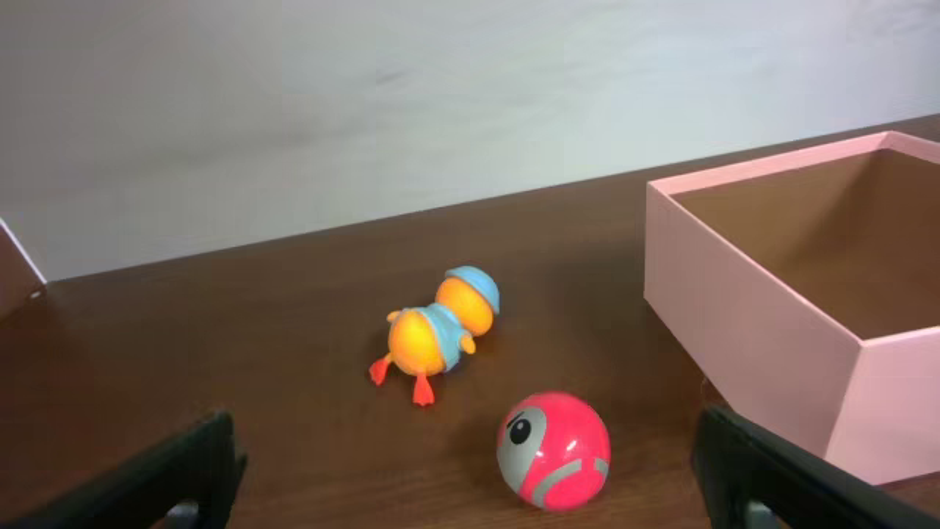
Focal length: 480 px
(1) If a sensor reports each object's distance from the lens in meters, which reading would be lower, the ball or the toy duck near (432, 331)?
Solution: The ball.
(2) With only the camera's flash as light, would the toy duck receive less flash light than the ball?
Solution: Yes.
